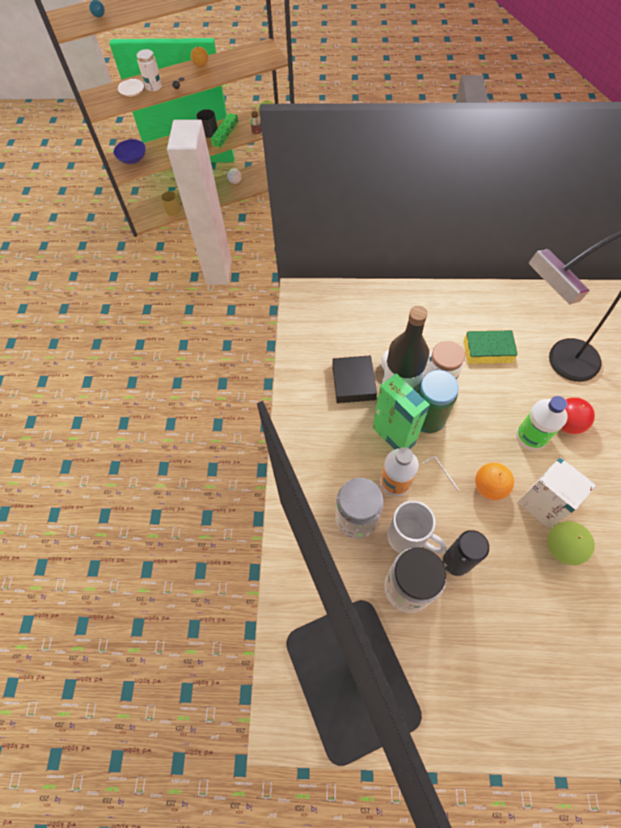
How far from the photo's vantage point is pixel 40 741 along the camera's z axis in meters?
1.67

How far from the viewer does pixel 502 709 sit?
0.90m

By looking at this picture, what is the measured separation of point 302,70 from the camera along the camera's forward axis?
321.1cm

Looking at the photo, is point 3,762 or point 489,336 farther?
point 3,762

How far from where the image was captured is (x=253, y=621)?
181.2cm

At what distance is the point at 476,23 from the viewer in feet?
11.14

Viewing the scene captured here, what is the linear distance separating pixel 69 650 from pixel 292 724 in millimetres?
1207

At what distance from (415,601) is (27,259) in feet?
8.28

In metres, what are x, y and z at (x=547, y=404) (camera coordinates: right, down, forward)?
(0.444, -0.017, 1.007)

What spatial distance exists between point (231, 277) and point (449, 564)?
6.165 feet

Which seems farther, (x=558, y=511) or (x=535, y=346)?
(x=535, y=346)

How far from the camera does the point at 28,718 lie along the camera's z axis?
5.567 feet

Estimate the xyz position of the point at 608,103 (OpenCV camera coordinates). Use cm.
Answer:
(53.6, -55.8, 97.0)

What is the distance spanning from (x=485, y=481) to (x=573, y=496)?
0.15m

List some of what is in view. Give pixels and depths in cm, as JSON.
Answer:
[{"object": "bottle", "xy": [409, 351], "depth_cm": 96.2}]

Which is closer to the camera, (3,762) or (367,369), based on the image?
(367,369)

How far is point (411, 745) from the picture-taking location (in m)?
0.46

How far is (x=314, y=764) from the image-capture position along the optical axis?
868mm
